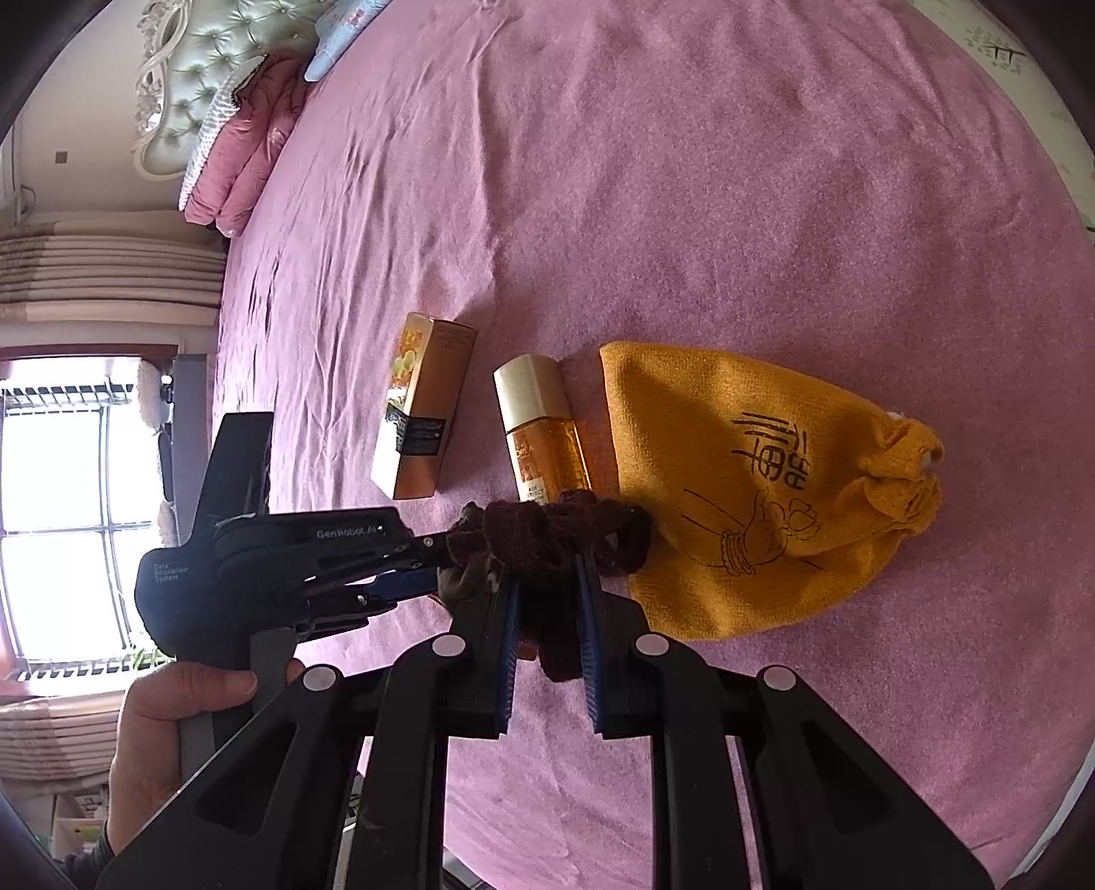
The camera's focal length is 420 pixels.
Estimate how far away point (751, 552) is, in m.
0.137
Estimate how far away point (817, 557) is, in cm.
12.2
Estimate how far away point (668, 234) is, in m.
0.179
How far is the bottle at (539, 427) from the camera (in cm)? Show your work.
Physical span ≈ 3.4 cm
Opposite edges: (506, 436), (572, 419)
Span in the image = √((572 - 506)² + (436 - 419)²) = 68 px
Distance = focal length × physical span / span in the image = 420 × 3.4 / 68 = 21.0 cm
